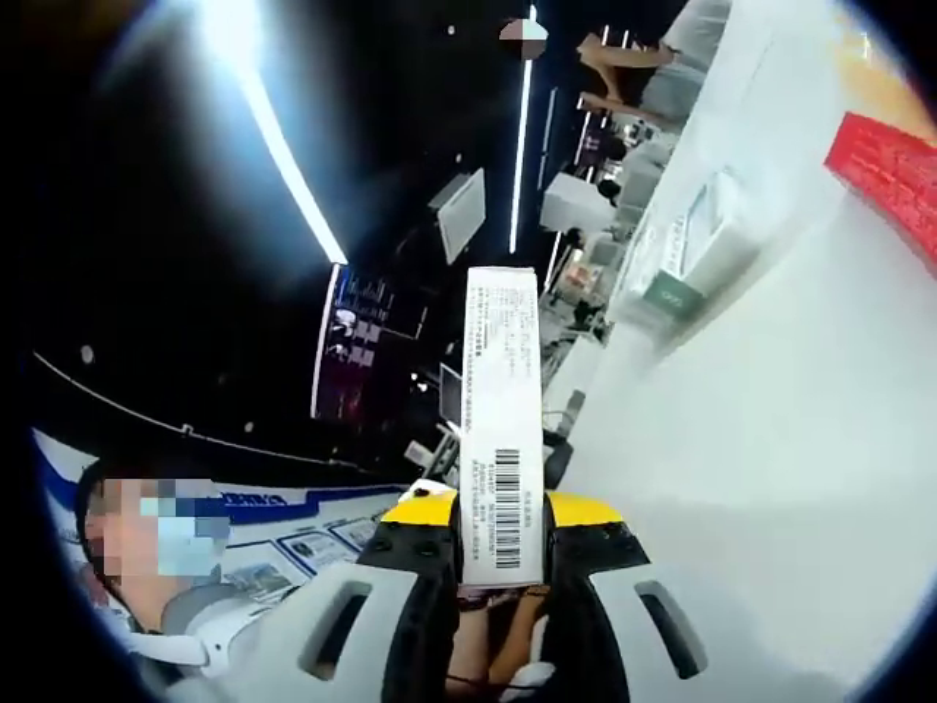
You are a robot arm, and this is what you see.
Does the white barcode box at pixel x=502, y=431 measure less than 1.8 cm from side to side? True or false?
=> false
